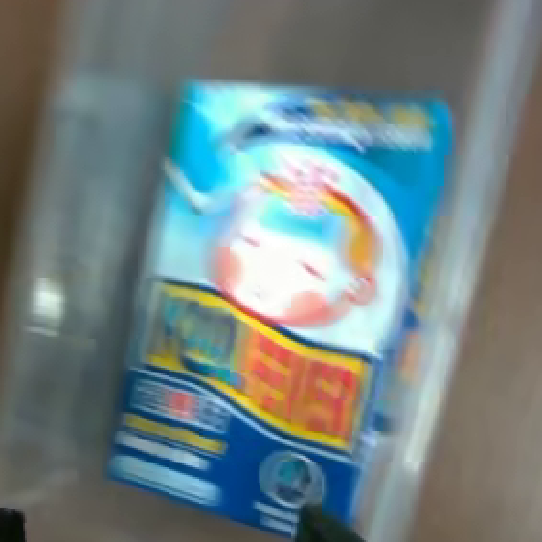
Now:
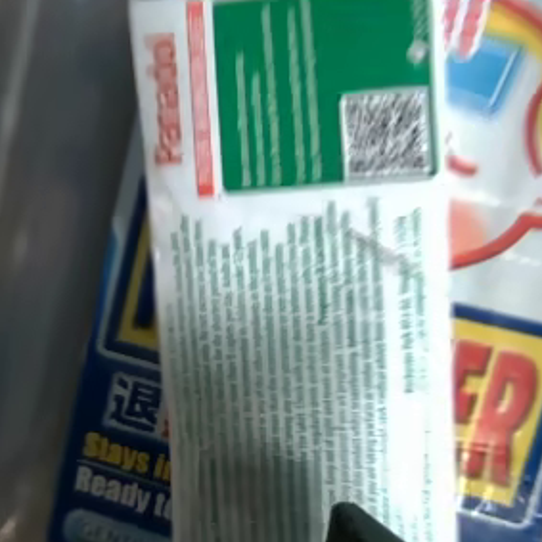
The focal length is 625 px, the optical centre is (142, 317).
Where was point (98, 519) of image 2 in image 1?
[131, 459]
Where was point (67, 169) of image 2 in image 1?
[123, 267]
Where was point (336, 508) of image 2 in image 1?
on the gripper
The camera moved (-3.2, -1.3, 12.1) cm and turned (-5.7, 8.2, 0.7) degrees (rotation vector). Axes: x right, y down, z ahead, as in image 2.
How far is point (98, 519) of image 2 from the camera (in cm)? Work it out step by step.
Match in image 1: (131, 459)
Lens distortion: small
With the camera's turn undone = (131, 459) rotated by (5.7, -8.2, -0.7) degrees = (43, 397)
Parallax in y = 397 - 519 = -122 px
Pixels from centre = 397 - 317 = 80 px
Depth = (focal length · move down - pixels from centre · move ahead) / parallax = (625 · (-1.3) - 80 · 12.1) / (-122) = (-812.5 - 968) / (-122) = -1780.5 / (-122) = 14.6 cm
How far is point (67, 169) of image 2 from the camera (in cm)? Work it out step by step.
Match in image 1: (123, 267)
Lens distortion: small
With the camera's turn undone = (123, 267) rotated by (5.7, -8.2, -0.7) degrees = (31, 203)
Parallax in x = 31 - 67 = -36 px
Pixels from centre = 31 - 142 = -111 px
Depth = (focal length · move right - pixels from centre · move ahead) / parallax = (625 · (-3.2) - (-111) · 12.1) / (-36) = (-2000 - (-1343.1)) / (-36) = -656.9 / (-36) = 18.2 cm
